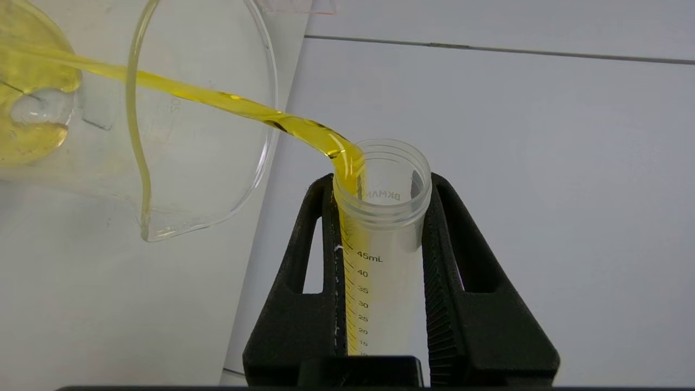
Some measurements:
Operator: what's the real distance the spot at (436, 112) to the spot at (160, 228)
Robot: 289 millimetres.
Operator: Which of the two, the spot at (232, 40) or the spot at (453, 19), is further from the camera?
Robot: The spot at (453, 19).
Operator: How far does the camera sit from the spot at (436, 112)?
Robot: 384 millimetres.
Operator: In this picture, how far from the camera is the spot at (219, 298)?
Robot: 330 millimetres.
